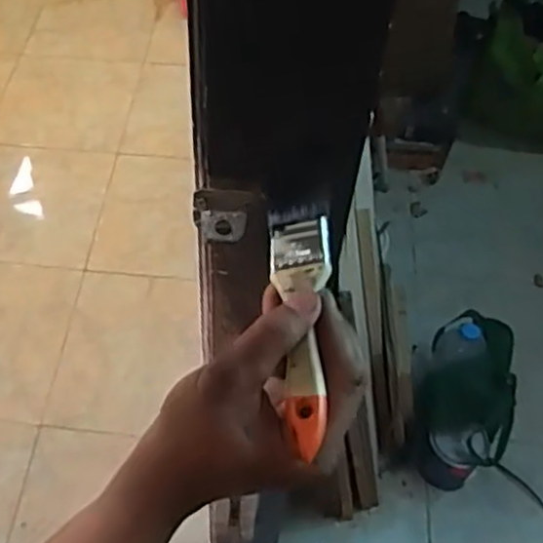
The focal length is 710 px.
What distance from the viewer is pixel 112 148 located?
1895 mm

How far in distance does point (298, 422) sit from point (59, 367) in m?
1.323

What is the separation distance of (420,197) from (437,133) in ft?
0.549

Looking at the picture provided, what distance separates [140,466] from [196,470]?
3.1 cm

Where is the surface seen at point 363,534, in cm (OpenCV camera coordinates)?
(16.8, 49.2, 140.5)

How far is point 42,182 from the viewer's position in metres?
1.820

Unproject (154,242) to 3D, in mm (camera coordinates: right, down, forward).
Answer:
(-293, -74, 1749)

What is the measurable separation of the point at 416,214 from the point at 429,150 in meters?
0.170

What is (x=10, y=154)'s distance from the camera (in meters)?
1.853

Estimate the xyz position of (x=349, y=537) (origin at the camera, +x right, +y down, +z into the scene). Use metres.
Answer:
(0.142, 0.497, 1.401)

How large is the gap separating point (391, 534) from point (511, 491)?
0.252m

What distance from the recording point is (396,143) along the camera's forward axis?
1842 millimetres

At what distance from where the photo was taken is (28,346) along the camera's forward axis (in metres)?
1.603

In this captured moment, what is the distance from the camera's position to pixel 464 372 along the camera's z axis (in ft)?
4.358

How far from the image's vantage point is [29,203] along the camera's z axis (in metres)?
1.801

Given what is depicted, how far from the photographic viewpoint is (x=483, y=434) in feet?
4.394

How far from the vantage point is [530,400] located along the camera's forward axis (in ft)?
5.095

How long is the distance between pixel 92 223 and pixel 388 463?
2.957ft
